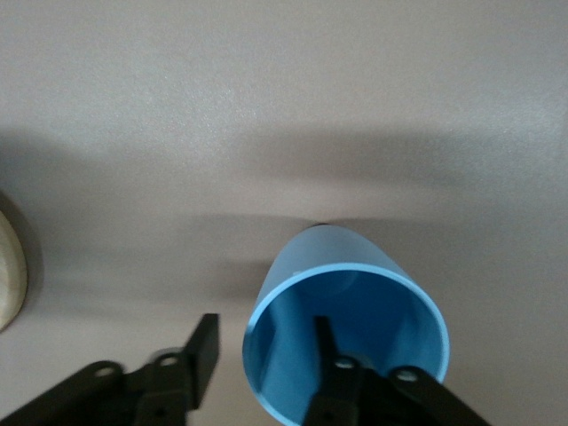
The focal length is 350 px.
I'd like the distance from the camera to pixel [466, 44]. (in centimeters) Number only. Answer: 20
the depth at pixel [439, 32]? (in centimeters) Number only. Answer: 20
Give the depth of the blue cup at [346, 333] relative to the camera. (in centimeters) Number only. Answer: 20
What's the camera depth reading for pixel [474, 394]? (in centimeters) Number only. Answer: 25
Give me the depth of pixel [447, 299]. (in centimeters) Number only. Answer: 24
